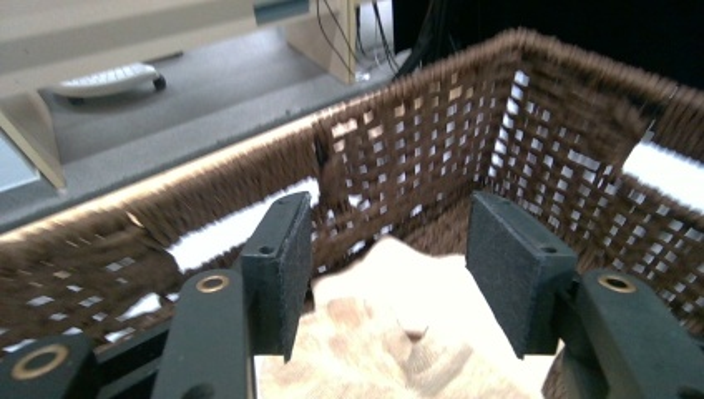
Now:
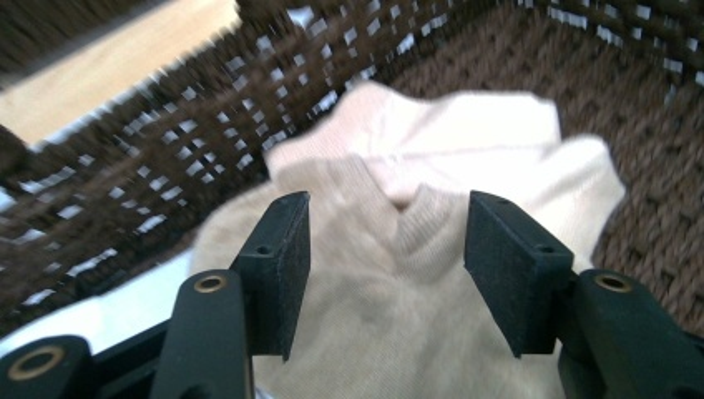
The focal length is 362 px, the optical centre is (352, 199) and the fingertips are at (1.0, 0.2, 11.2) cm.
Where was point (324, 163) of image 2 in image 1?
[361, 300]
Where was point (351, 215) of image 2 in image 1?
[378, 340]
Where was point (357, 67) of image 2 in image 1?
[383, 222]
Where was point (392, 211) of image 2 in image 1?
[407, 341]
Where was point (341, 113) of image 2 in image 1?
[369, 257]
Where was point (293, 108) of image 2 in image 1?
[335, 248]
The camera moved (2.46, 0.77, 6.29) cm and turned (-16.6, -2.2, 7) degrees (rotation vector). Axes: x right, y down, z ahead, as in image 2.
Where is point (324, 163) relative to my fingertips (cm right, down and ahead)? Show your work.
In image 1: (361, 300)
Lens distortion: small
Corrected for the turn = (361, 300) rotated by (16.6, 2.2, -7) degrees = (380, 190)
Parallax in x = 380 − 324 = 56 px
Pixels from centre = 380 − 352 = 28 px
Depth = (focal length × move right − pixels from centre × move ahead) ÷ parallax = (362 × 2.46 − 28 × 6.29) ÷ 56 = (890.52 − 176.12) ÷ 56 = 714.4 ÷ 56 = 12.8 cm
Right of the camera = (x − centre x) × depth ÷ focal length = (324 − 352) × 12.8 ÷ 362 = -1.0 cm
Down from the camera = (y − centre y) × depth ÷ focal length = (163 − 199) × 12.8 ÷ 362 = -1.3 cm
Offset = (right, down, depth) − fingertips = (-1.0, -1.3, 12.8) − (1.0, 0.2, 11.2) = (-2.0, -1.5, 1.6) cm
Would the fingertips close on that exact spot? no
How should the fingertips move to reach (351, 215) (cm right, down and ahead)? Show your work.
In image 1: (378, 340)
Lens distortion: small
Corrected for the turn = (378, 340) rotated by (16.6, 2.2, -7) degrees = (400, 225)
Parallax in x = 400 − 351 = 49 px
Pixels from centre = 400 − 352 = 48 px
Depth = (focal length × move right − pixels from centre × move ahead) ÷ parallax = (362 × 2.46 − 48 × 6.29) ÷ 49 = (890.52 − 301.92) ÷ 49 = 588.6 ÷ 49 = 12.0 cm
Right of the camera = (x − centre x) × depth ÷ focal length = (351 − 352) × 12.0 ÷ 362 = 0.0 cm
Down from the camera = (y − centre y) × depth ÷ focal length = (215 − 199) × 12.0 ÷ 362 = 0.5 cm
Offset = (right, down, depth) − fingertips = (0.0, 0.5, 12.0) − (1.0, 0.2, 11.2) = (-1.0, 0.3, 0.8) cm
Would the fingertips close on that exact spot? maybe
